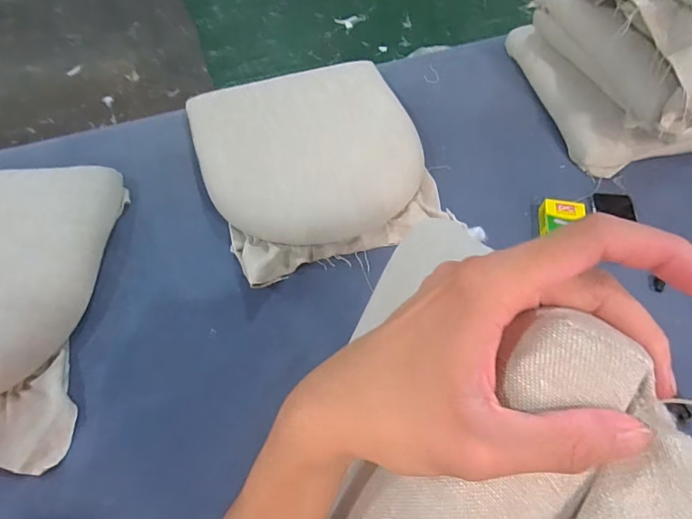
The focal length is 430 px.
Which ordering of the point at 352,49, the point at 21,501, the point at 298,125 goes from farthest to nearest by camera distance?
the point at 352,49 → the point at 298,125 → the point at 21,501

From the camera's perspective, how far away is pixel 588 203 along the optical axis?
0.888m

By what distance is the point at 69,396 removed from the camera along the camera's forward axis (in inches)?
25.73

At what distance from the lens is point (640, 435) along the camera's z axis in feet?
0.502

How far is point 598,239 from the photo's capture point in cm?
14.6

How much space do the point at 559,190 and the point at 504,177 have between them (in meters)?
0.118

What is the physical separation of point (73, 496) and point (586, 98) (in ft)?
3.854

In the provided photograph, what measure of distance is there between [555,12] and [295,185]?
737mm

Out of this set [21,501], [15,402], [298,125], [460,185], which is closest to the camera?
[21,501]

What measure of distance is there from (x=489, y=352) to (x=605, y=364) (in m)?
0.044

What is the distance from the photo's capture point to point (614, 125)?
870 mm

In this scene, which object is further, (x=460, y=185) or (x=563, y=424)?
(x=460, y=185)

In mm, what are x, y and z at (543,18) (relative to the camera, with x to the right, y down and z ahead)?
(465, -569, 1011)

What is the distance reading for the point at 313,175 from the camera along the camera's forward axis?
0.798m

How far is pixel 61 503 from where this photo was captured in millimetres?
591

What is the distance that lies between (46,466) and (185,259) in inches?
14.80

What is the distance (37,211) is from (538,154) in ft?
3.298

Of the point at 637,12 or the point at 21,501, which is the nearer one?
the point at 21,501

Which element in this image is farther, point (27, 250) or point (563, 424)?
point (27, 250)

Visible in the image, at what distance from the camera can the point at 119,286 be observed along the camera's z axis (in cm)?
76.5

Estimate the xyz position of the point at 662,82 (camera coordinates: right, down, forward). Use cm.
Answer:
(56.1, -31.4, 76.0)

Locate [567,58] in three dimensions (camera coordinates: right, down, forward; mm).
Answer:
(505, -457, 977)

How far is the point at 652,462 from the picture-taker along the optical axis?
15.6 cm
